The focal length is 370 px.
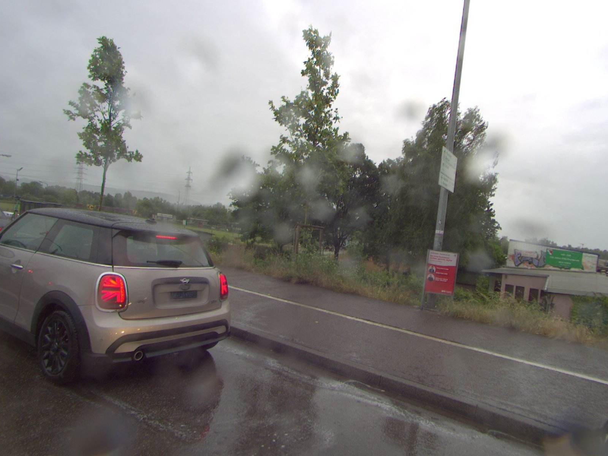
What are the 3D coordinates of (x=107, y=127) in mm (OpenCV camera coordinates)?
(-8854, -4379, 17693)

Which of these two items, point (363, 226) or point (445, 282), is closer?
point (445, 282)

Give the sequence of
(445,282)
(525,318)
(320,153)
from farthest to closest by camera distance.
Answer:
(320,153), (445,282), (525,318)

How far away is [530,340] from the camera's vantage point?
243 inches

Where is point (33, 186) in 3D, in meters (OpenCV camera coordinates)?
(-14.25, -2.13, 20.83)

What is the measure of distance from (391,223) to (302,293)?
28896 millimetres

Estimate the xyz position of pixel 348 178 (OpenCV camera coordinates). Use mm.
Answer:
(1321, -1409, 10945)

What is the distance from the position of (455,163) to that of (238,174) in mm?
39039

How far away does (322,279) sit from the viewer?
30.5 feet

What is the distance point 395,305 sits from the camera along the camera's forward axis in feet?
26.3

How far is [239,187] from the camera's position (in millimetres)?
45401

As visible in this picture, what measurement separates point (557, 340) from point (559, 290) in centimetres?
1170

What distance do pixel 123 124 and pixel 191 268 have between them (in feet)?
58.4

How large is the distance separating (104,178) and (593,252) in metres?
52.9

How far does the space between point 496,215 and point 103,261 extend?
175 feet

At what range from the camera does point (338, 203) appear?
1567 inches

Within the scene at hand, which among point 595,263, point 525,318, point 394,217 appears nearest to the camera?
point 525,318

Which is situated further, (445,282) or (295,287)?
(295,287)

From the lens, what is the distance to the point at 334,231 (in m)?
39.8

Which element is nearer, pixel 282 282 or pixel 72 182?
pixel 282 282

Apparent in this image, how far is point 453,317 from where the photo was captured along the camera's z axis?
24.0ft

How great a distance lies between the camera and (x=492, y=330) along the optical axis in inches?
260

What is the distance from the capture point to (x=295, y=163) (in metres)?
11.9
